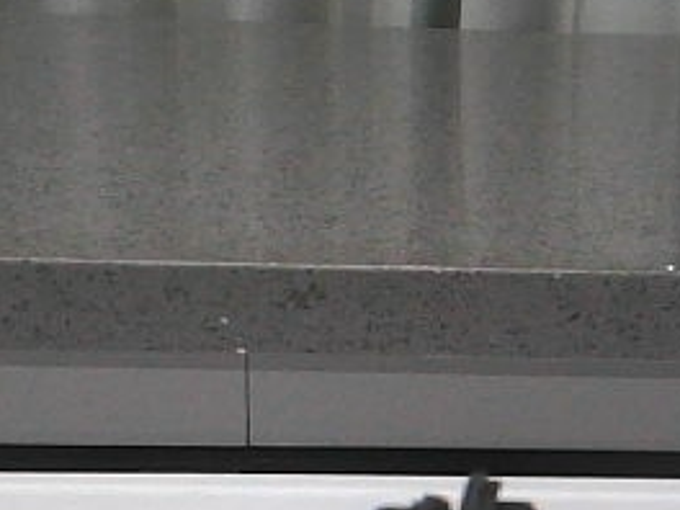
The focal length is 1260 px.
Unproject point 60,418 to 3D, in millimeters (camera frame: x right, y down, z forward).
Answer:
(-119, 70, 554)

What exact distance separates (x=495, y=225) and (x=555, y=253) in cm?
4.6

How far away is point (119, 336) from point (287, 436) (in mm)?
84

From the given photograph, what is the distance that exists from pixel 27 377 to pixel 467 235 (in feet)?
0.646

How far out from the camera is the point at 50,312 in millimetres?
527

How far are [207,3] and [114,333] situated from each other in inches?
25.04

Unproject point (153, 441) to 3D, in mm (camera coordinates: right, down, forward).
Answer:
(-81, 81, 557)

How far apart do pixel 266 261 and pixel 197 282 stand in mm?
29

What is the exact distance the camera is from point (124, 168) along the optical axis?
65.6 centimetres

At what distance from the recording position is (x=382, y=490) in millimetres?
536

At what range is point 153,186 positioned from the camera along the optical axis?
0.625m

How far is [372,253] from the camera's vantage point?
1.743ft

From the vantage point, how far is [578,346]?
1.706 ft

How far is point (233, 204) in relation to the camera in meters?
0.598

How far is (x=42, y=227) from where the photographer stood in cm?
56.2

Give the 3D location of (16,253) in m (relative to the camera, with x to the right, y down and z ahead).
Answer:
(-0.131, 0.000, 0.529)

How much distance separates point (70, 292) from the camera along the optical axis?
0.523 m
